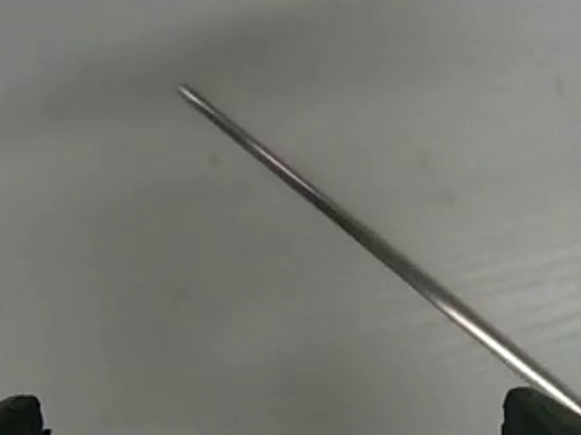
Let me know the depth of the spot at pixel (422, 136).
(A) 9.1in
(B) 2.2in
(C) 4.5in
(A) 9.1in

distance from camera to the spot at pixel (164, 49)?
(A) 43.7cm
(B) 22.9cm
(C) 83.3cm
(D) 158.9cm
(B) 22.9cm

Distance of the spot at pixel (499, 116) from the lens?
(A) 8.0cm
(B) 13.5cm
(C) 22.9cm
(C) 22.9cm

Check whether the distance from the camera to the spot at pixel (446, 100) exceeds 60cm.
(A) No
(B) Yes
(A) No

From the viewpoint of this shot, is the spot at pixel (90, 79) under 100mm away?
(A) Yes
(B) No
(B) No

